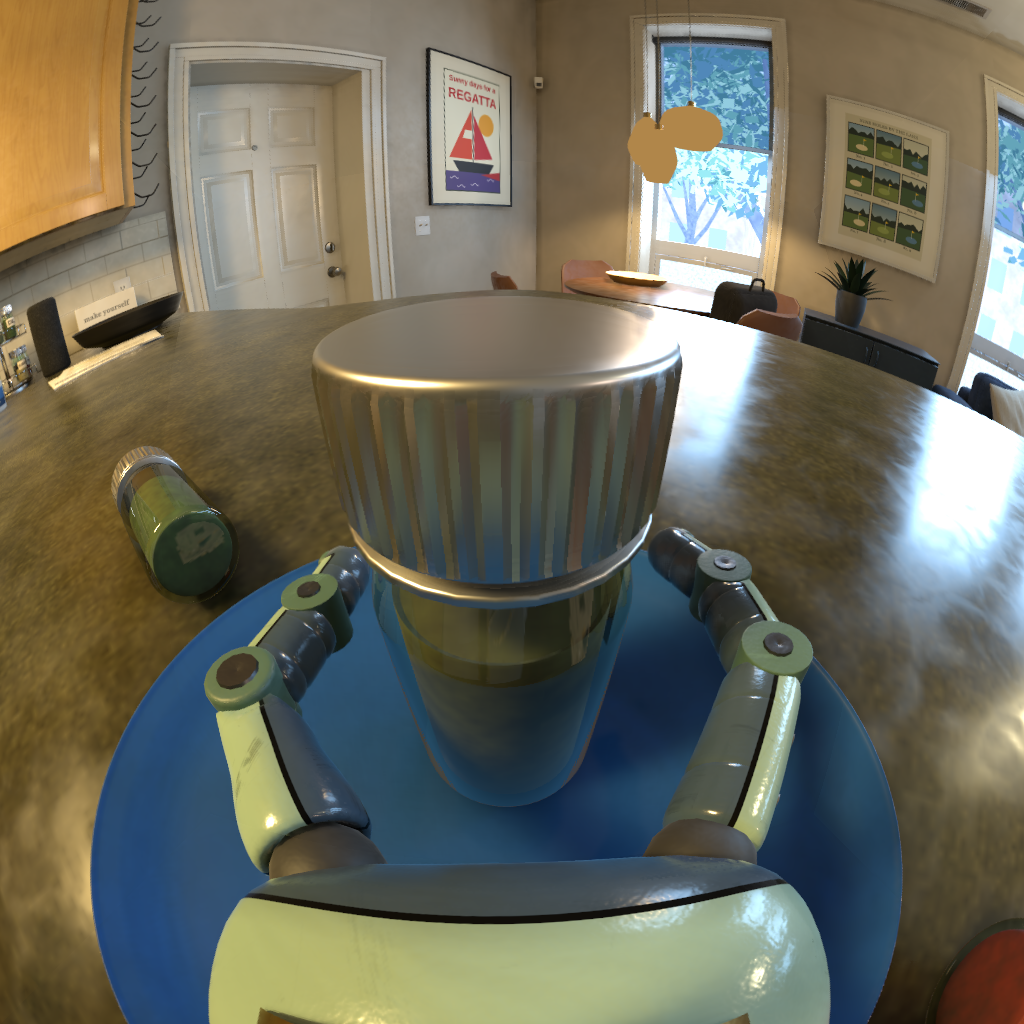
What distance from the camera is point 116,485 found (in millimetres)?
156

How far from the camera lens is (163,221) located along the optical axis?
104.6 cm

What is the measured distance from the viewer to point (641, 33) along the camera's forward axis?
1.62 m

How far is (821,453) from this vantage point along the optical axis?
0.24m

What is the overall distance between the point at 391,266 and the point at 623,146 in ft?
6.00

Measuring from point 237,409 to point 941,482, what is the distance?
54.8 cm

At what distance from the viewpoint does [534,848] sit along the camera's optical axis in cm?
8.0

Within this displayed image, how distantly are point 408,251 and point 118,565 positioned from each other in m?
2.48

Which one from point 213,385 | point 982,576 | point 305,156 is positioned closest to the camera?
point 982,576

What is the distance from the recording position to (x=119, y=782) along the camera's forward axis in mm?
68

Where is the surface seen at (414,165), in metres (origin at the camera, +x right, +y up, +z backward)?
(-0.529, 1.878, -1.871)

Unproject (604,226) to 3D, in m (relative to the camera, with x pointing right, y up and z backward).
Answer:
(0.653, 2.016, -2.662)

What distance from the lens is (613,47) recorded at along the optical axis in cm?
178.6

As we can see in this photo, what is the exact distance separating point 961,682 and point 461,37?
3299mm

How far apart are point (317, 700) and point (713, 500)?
0.610 ft

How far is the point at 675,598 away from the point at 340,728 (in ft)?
0.34

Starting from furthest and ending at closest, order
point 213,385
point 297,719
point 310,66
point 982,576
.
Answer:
point 310,66
point 213,385
point 982,576
point 297,719

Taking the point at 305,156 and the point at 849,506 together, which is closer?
the point at 849,506

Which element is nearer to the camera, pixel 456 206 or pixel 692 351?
pixel 692 351

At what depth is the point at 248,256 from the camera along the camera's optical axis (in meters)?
1.61

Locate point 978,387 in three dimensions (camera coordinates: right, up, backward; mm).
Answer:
(2630, 702, -1449)

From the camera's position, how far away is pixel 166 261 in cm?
113.7

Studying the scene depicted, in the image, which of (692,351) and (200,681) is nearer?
(200,681)
